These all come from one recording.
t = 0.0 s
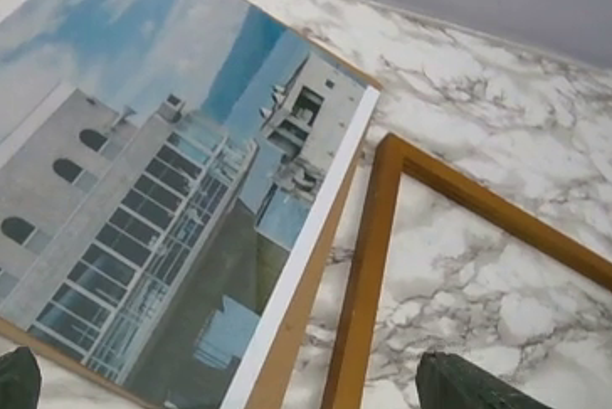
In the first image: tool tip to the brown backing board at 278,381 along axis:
15.4 centimeters.
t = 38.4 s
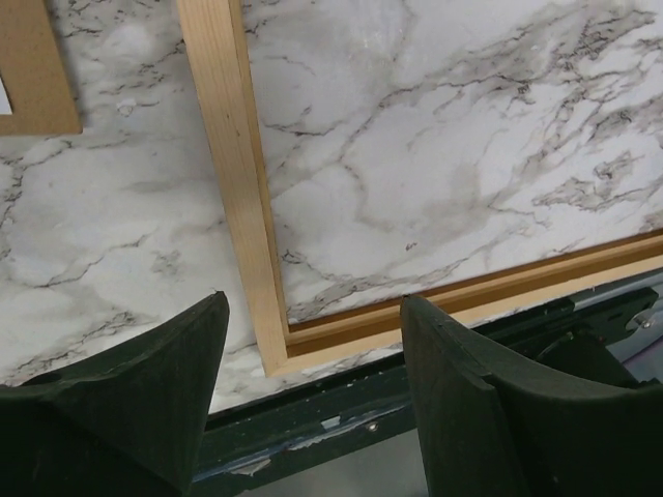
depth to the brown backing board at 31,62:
12.4 centimeters.
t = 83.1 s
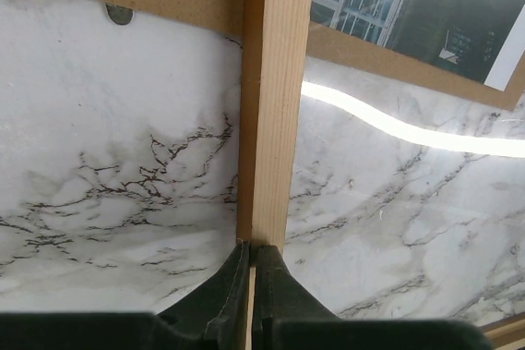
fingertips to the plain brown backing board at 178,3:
9.4 centimeters.
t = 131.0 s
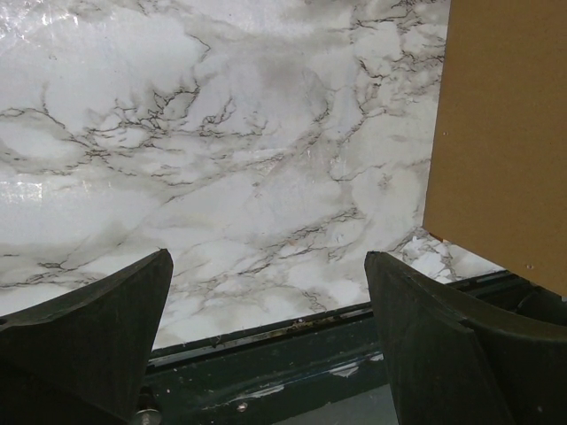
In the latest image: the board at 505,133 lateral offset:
17.4 centimeters to the right.
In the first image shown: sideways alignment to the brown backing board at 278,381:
1.9 centimeters to the right.
